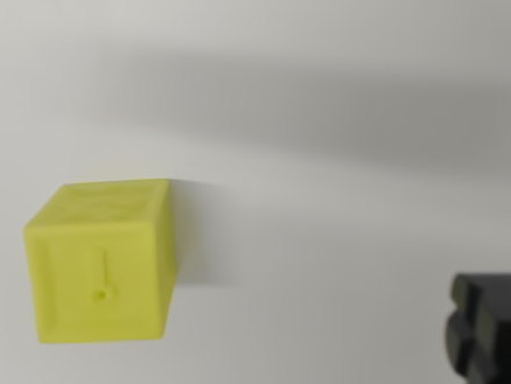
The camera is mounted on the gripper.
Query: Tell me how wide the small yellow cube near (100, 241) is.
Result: Just about 0.066 m.
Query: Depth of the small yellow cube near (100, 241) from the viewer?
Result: Somewhere near 0.245 m.
